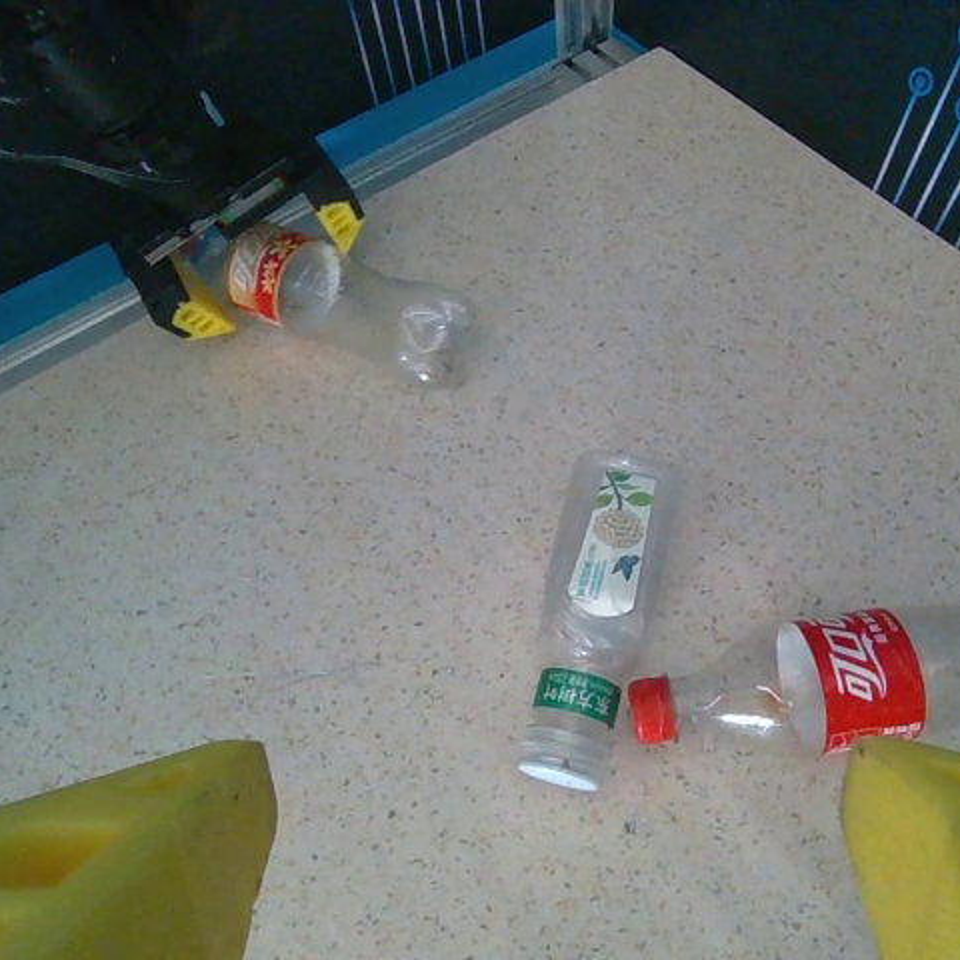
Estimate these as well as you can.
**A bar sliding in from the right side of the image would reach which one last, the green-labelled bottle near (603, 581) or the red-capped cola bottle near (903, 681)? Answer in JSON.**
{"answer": "the green-labelled bottle"}

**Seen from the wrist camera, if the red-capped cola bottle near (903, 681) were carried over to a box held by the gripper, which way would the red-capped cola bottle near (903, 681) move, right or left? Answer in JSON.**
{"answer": "left"}

